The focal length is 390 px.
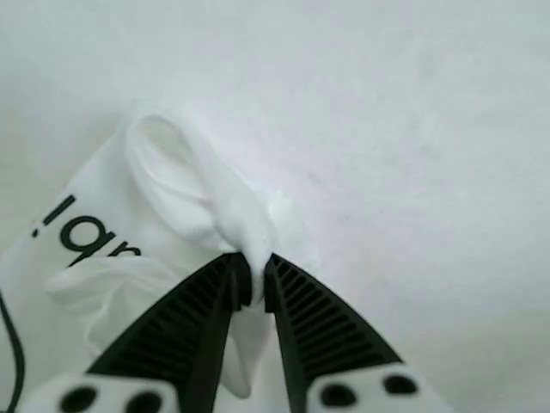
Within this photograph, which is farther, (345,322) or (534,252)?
(534,252)

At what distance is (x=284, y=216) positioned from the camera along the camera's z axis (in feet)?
0.49

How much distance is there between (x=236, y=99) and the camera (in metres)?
0.14

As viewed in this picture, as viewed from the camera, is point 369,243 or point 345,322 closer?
point 345,322

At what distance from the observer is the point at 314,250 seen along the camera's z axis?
0.498ft

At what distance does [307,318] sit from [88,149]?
0.10 metres

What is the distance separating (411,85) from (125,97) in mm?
100

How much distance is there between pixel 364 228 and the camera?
149mm

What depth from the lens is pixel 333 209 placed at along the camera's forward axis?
14.7 centimetres

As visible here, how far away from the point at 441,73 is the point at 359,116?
30 mm

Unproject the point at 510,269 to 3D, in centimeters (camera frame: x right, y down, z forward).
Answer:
(9.2, 2.4, 15.2)

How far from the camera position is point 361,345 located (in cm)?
9.5

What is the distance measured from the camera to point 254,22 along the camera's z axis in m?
0.13

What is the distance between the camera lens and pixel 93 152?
0.14 meters

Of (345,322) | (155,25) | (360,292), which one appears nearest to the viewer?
(345,322)

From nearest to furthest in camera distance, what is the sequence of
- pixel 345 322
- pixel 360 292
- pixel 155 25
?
1. pixel 345 322
2. pixel 155 25
3. pixel 360 292

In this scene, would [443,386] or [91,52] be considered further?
[443,386]

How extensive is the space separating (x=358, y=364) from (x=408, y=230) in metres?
0.07

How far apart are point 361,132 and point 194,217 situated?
6.8cm

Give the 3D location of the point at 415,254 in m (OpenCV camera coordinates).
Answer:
(0.055, 0.018, 0.151)

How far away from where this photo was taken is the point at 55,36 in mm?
133

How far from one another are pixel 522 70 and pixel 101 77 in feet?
0.47

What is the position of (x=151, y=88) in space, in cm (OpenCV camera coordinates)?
(-4.3, -4.1, 13.7)
